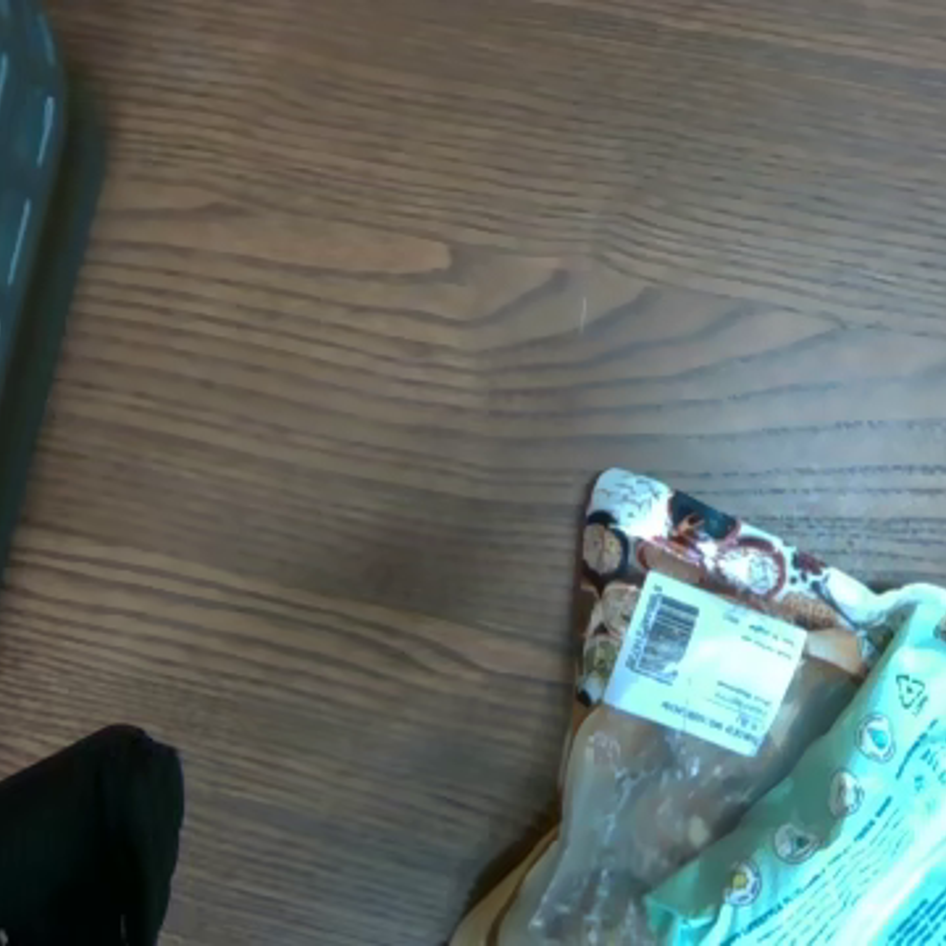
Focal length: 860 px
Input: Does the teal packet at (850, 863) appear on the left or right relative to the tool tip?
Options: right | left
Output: right
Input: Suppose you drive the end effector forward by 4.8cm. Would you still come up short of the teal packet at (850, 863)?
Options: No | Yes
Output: Yes
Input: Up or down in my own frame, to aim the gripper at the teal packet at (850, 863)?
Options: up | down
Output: down
